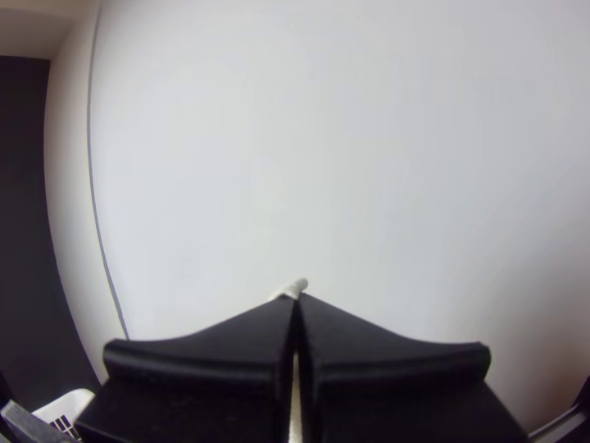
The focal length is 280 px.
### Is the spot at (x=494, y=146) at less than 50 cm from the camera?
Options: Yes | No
Yes

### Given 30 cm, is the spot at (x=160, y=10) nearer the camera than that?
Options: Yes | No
No

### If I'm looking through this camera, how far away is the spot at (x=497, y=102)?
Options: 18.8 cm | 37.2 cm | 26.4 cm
26.4 cm

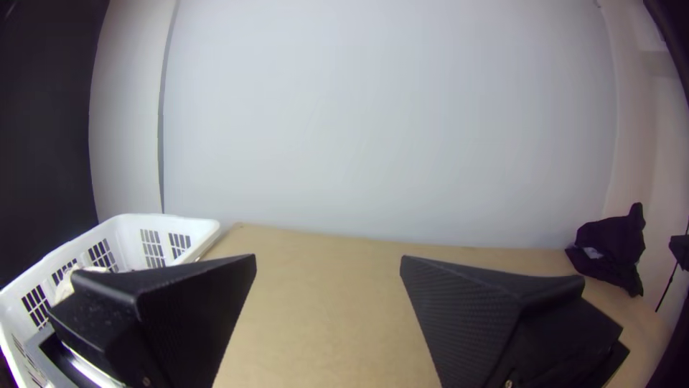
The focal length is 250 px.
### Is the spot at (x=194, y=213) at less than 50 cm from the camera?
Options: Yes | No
No

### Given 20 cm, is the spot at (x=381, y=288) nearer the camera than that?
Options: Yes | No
No

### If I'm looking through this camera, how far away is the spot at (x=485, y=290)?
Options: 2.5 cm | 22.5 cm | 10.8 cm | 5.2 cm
5.2 cm

